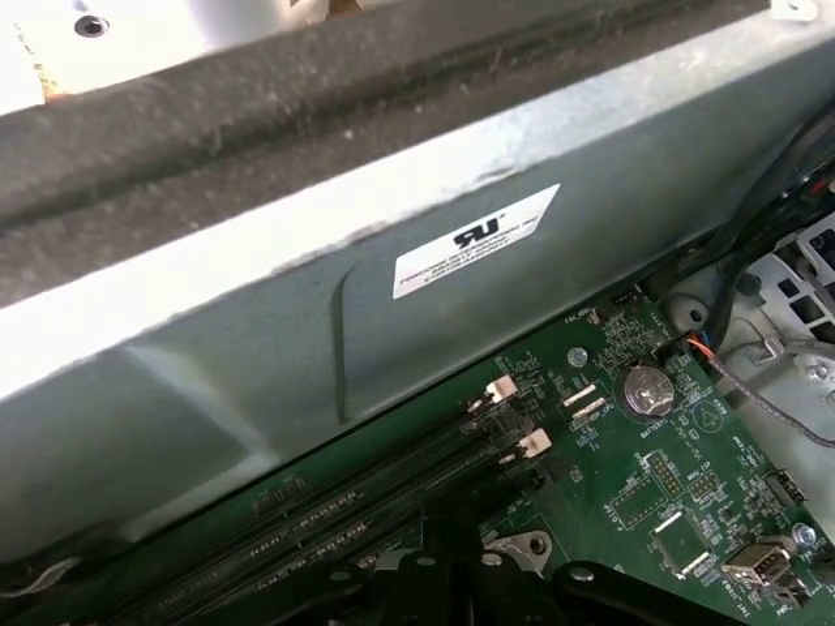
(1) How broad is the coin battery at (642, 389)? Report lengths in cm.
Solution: Roughly 2.1 cm.
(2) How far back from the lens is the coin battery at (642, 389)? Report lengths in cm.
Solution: 19.1 cm, roughly.
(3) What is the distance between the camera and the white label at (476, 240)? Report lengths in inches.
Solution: Its depth is about 3.4 in.
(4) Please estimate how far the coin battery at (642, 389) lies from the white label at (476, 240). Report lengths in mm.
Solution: Somewhere around 135 mm.
